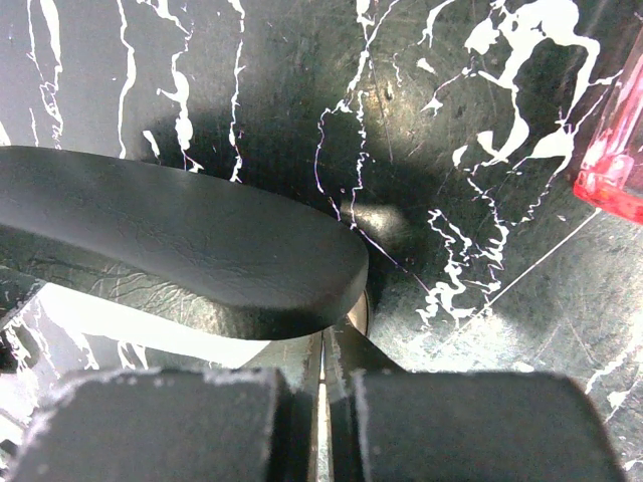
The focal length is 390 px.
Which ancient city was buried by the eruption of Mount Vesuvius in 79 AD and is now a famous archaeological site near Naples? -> The city was Pompeii.
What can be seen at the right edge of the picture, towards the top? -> It is a translucent, reddish-pink object that is only partly in view.
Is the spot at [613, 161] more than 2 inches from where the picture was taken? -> yes
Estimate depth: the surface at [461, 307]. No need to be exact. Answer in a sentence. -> Judging by eye, the surface at [461, 307] is 5 inches from the camera.
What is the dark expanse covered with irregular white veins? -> It is a flat surface with a marble-like pattern.
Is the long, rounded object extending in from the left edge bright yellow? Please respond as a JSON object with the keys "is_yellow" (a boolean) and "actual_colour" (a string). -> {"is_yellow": false, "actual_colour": "black"}
